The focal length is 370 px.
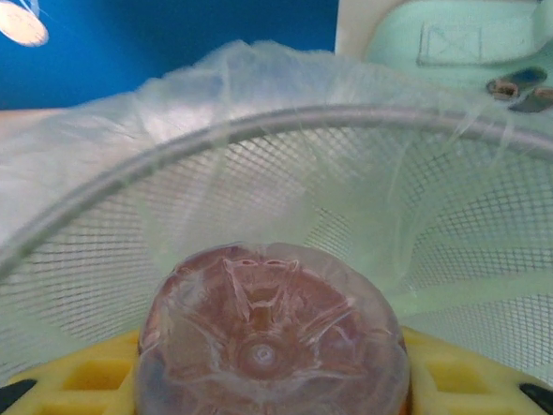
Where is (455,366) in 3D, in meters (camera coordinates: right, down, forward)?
(0.033, 0.030, 0.069)

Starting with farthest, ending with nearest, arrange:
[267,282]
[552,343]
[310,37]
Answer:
1. [310,37]
2. [552,343]
3. [267,282]

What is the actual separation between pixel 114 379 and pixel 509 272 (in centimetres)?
14.6

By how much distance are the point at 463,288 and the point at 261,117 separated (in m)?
0.12

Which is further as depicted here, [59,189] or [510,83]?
[510,83]

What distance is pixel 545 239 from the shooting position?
0.415 feet

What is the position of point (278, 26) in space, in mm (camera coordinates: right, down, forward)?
(2, -125, 255)

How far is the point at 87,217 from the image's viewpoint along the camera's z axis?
0.11 metres

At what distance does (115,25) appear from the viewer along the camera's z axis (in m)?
0.26

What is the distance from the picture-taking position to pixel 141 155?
0.375ft

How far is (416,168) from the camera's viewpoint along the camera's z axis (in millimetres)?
133

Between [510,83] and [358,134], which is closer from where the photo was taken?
[358,134]

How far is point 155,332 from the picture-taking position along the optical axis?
0.228 feet

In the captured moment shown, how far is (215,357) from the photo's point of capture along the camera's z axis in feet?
0.21

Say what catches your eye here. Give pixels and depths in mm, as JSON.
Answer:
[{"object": "bin", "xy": [254, 125], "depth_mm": 120}, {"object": "pale-green lid", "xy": [460, 41], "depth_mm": 211}]

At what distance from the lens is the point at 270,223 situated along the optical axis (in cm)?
15.2

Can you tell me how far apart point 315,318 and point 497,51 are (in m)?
0.20

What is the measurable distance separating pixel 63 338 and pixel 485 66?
0.24 meters
